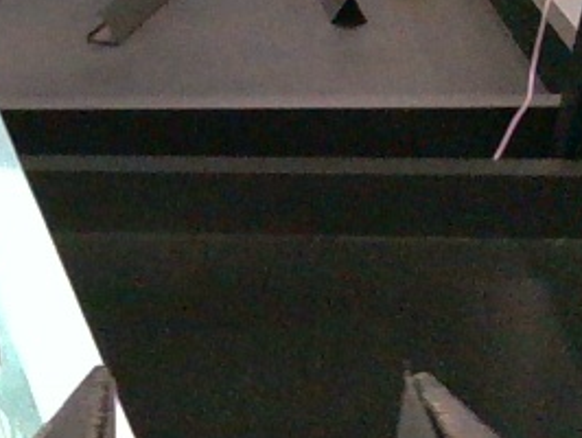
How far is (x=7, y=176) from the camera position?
0.755 ft

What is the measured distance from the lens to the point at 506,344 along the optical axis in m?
0.712

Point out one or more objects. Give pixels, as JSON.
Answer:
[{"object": "dark shelf bin", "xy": [362, 307]}]

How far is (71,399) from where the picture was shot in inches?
3.54

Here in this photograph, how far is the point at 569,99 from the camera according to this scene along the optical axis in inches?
33.24

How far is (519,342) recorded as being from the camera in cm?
71.6

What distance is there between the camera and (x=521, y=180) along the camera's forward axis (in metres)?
0.801

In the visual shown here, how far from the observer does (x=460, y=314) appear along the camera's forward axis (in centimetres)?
73.9
